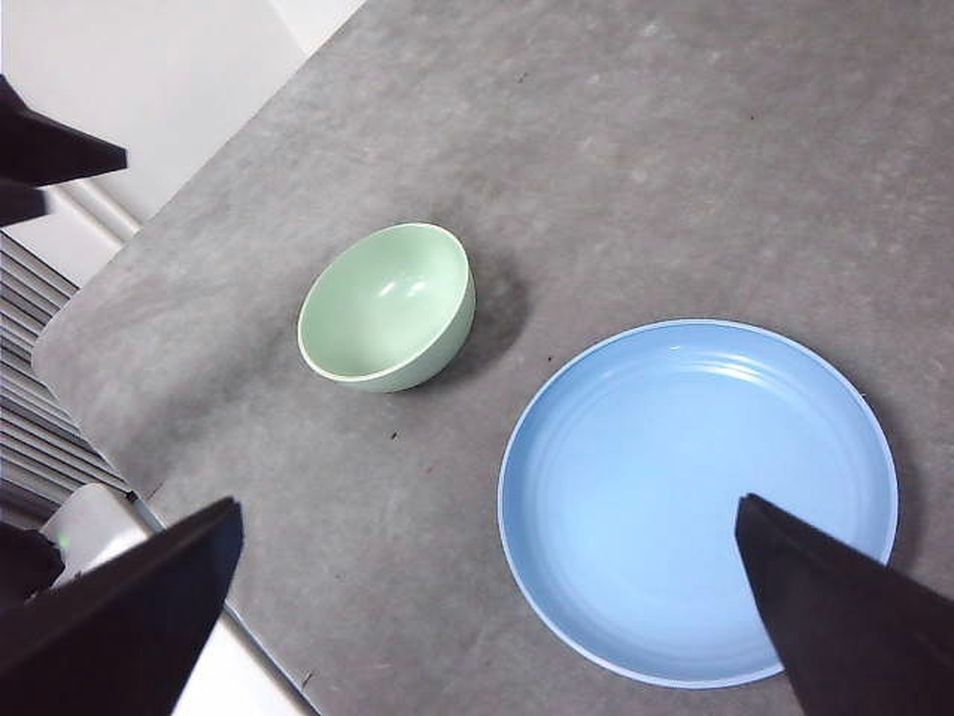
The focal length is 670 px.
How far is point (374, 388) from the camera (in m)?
0.447
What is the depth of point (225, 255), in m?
0.669
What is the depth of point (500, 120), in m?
0.616
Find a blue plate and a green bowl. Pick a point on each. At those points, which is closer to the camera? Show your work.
Blue plate: at (634, 455), depth ≈ 38.5 cm
Green bowl: at (385, 316), depth ≈ 53.8 cm
Compare the depths: 38.5 < 53.8
Closer to the camera: blue plate
